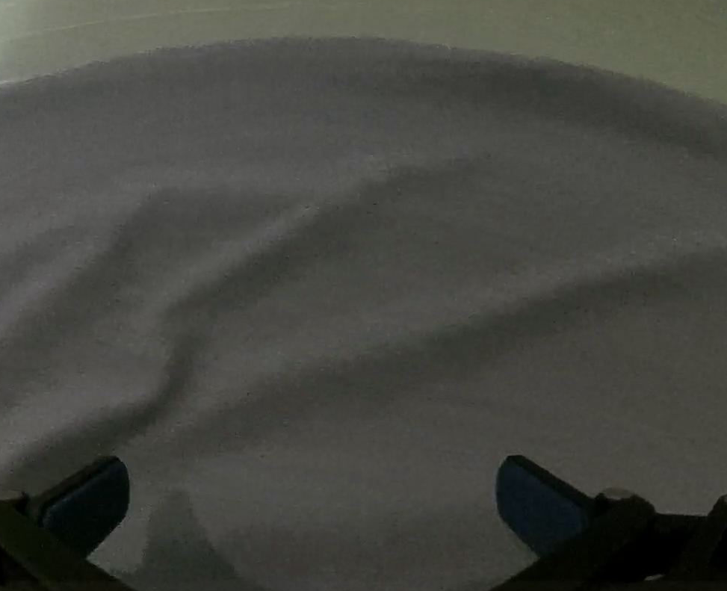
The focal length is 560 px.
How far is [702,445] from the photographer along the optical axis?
0.510 ft

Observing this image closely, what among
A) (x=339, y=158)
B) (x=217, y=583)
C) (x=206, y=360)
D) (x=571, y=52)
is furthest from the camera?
(x=571, y=52)

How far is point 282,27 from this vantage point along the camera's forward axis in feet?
0.735

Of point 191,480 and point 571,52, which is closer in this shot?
point 191,480

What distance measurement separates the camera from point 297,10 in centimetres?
22.9

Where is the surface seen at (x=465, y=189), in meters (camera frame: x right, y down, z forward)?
(0.036, -0.037, 0.192)

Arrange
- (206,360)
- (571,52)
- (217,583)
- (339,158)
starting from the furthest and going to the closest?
1. (571,52)
2. (339,158)
3. (206,360)
4. (217,583)

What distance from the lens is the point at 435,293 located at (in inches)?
6.89

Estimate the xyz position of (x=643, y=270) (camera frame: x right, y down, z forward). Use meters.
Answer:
(0.100, -0.010, 0.181)

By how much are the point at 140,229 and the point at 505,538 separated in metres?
0.154

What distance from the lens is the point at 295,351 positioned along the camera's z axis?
6.52 inches

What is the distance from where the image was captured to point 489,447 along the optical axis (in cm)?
15.5

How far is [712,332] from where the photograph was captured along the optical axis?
173 mm

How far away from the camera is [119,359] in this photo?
16.1 cm

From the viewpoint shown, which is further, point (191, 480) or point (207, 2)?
point (207, 2)

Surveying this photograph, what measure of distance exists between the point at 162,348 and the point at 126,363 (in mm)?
12

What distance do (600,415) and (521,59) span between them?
0.143 metres

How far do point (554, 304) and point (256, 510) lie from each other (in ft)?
0.367

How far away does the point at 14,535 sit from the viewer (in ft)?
0.235

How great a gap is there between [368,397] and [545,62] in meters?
0.155

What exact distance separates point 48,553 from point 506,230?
6.44 inches

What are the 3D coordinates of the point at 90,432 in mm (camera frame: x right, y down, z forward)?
(-82, 41, 151)
